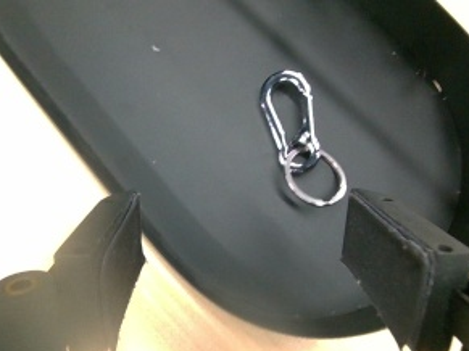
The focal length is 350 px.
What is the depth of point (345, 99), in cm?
17.0
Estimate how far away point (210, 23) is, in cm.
17.9
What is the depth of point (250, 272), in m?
0.160
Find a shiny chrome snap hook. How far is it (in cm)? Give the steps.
Position in the image: (303, 145)
Endpoints: (274, 75), (326, 205)
Size in the image = √((326 − 274)² + (205 − 75)²) = 140 px
Actual size ≈ 6.8 cm
Distance = focal length × actual size ÷ size in the image = 350 × 6.8 ÷ 140 = 17.0 cm
